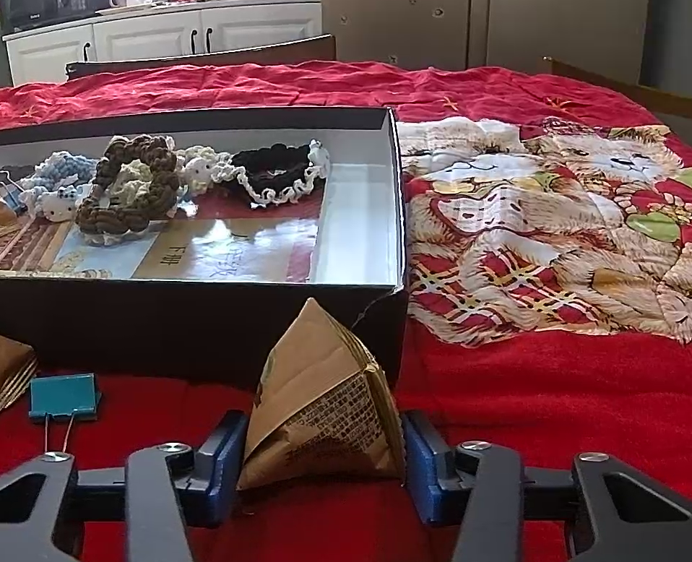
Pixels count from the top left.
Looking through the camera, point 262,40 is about 1707 millimetres away.
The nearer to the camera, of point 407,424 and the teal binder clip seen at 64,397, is point 407,424.
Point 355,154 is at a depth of 350 millimetres.
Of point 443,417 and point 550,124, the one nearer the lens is point 443,417.
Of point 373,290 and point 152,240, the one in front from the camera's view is point 373,290.
